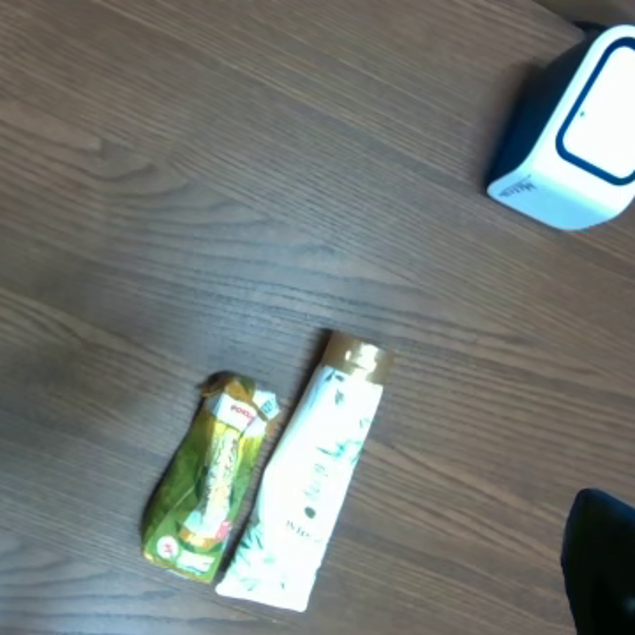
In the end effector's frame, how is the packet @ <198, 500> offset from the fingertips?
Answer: Shift 3.7 centimetres to the left, 20.1 centimetres down and 21.6 centimetres forward.
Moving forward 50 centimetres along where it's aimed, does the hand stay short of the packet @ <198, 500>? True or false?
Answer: false
